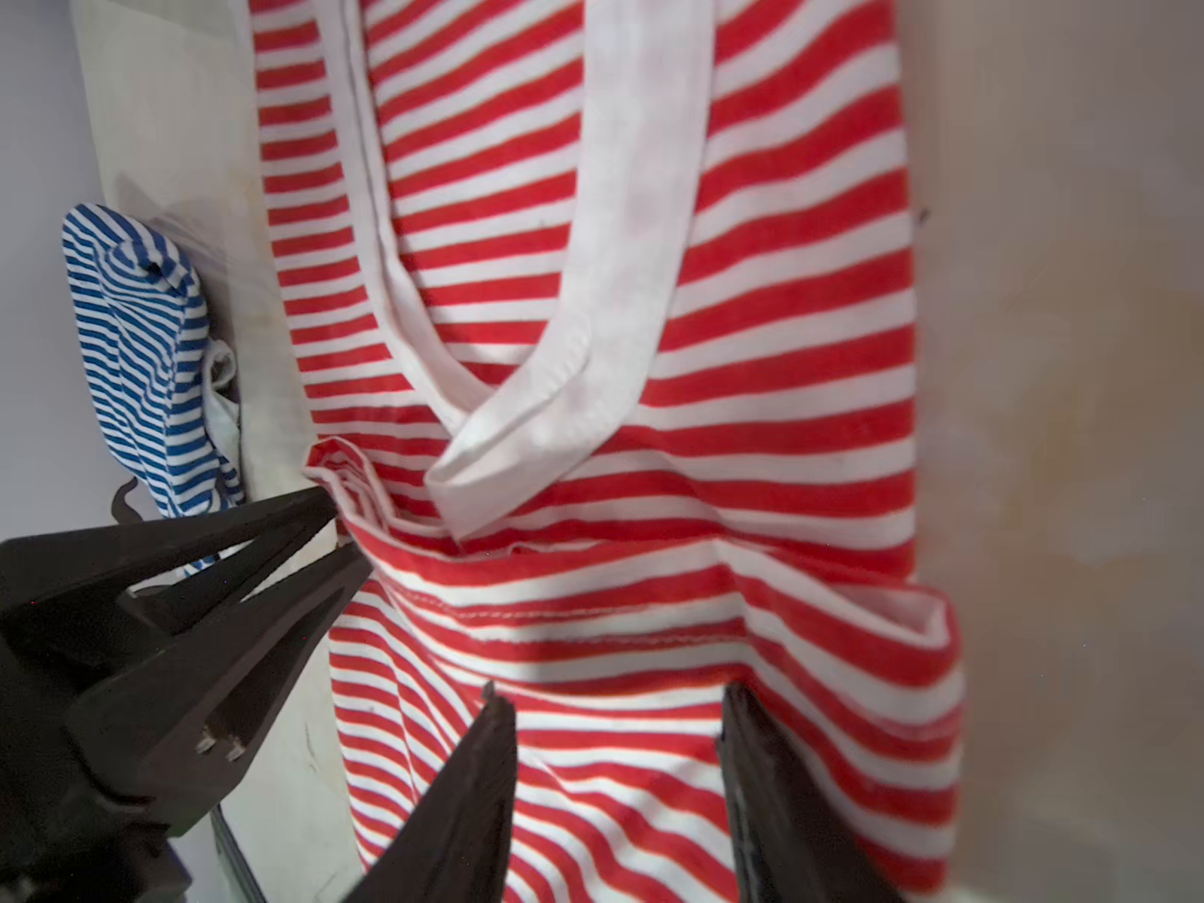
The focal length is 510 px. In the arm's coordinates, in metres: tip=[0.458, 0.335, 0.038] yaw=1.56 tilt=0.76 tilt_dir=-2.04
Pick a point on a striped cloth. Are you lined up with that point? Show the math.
Striped cloth: at (589, 202)
Going straight down, the gripper lands at: (639, 696)
Offset right in the image: about -0.011 m
Offset up in the image: about 0.089 m
Image right, in the arm's axes = (cos(yaw), sin(yaw)) = (cos(1.56), sin(1.56)) = (0.011, 1.000)
Image up, in the arm's axes = (-sin(yaw), cos(yaw)) = (-1.000, 0.011)
Move = offset right * image right + offset up * image up = -0.011 * (0.011, 1.000) + 0.089 * (-1.000, 0.011) = (-0.089, -0.010) m
Target = tip + move = (0.458, 0.335) + (-0.089, -0.010) = (0.369, 0.325) m
Length of the move = sqrt((-0.089)^2 + (-0.010)^2) = 0.090 m
Lined up (within 0.02 m)? 0.090 >= 0.02, so no
